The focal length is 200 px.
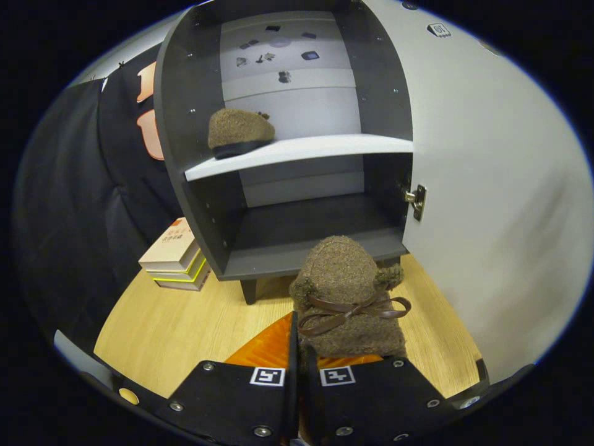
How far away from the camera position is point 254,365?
7.2 cm

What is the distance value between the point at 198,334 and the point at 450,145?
534mm

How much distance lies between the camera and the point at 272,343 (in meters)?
0.10

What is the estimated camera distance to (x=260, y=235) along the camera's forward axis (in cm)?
40.9

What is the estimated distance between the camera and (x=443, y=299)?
299mm

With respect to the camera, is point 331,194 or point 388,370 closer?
point 388,370

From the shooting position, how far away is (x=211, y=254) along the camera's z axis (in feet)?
0.97

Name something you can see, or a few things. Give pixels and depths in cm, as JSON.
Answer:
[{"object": "white shelf", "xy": [320, 148], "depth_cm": 23.5}, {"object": "shoe cabinet", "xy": [190, 124], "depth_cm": 24.8}, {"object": "wooden floor", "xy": [171, 322], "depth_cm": 34.2}]

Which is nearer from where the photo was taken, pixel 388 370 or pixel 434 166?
pixel 388 370

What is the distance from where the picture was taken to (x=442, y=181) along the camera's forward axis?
19.3 centimetres

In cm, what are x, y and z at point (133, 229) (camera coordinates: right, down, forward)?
(-77.0, 2.4, 73.0)

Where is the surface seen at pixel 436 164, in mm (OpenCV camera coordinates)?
(170, -84, 196)

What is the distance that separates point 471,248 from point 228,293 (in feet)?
1.53

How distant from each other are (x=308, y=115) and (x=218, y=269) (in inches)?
17.73

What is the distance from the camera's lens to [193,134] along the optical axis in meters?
0.26

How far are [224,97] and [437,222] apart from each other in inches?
21.66

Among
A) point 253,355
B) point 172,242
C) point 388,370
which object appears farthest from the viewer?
point 172,242

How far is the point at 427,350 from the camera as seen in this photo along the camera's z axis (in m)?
0.21
